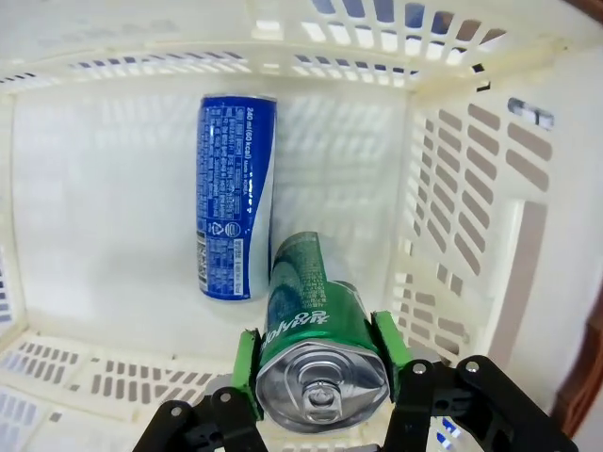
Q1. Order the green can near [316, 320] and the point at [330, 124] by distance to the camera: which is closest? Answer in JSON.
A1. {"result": "green can near [316, 320]"}

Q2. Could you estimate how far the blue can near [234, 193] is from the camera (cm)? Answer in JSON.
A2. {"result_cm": 20.0}

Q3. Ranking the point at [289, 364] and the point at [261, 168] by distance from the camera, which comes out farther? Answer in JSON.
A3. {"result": "point at [261, 168]"}

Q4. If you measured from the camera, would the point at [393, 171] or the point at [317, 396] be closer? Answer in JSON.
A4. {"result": "point at [317, 396]"}

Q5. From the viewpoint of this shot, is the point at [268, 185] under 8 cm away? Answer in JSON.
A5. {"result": false}

